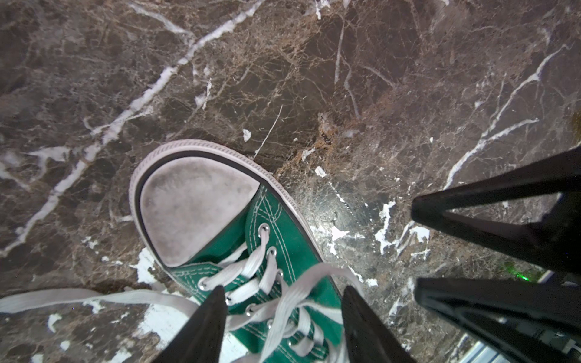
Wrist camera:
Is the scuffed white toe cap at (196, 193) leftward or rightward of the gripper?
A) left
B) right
A) left
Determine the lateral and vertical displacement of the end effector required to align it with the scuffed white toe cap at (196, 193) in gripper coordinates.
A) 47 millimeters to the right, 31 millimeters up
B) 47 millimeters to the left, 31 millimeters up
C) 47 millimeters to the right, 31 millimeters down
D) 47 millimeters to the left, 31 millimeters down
B) 47 millimeters to the left, 31 millimeters up
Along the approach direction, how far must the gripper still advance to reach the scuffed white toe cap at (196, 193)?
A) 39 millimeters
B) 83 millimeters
A) 39 millimeters
